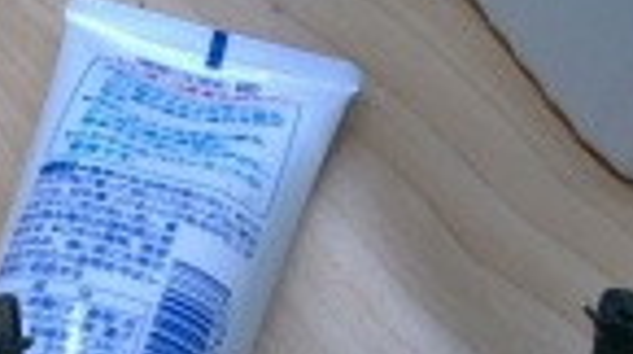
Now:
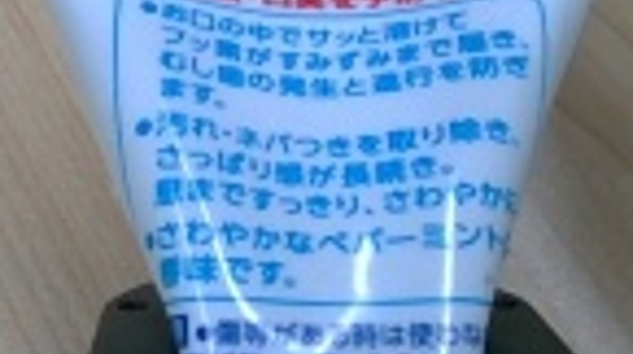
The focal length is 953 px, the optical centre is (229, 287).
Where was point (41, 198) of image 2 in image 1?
out of view
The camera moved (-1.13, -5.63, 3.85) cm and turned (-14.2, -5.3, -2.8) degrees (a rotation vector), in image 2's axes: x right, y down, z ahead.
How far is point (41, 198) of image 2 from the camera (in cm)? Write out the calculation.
Match in image 1: out of view, so can't triangulate
Depth by eye ≈ 14.4 cm
